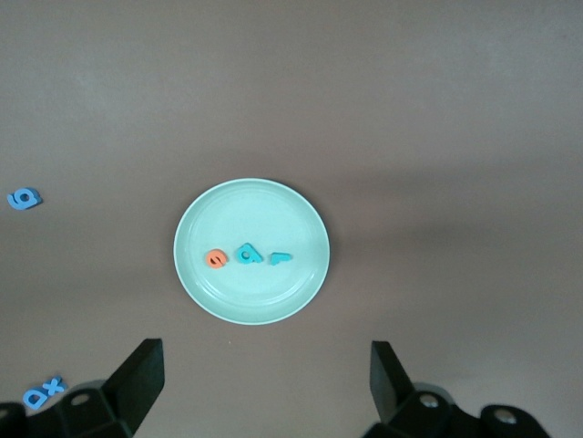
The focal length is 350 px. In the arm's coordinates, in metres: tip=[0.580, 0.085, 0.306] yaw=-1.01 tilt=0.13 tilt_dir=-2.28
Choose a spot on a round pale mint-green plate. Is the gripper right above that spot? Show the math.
Round pale mint-green plate: pixel (261, 213)
Where the gripper would land: (274, 212)
Offset right in the image ≈ -0.016 m
Offset up in the image ≈ -0.002 m
Image right, in the arm's axes = (cos(yaw), sin(yaw)) = (cos(-1.01), sin(-1.01)) = (0.532, -0.847)
Image up, in the arm's axes = (-sin(yaw), cos(yaw)) = (0.847, 0.532)
Move = offset right * image right + offset up * image up = -0.016 * (0.532, -0.847) + (-0.002) * (0.847, 0.532) = (-0.010, 0.012) m
Goal = tip + move = (0.580, 0.085) + (-0.010, 0.012) = (0.570, 0.097) m
Length of the move = sqrt((-0.010)^2 + 0.012^2) = 0.016 m
Lined up (within 0.02 m)? 0.016 < 0.02, so yes
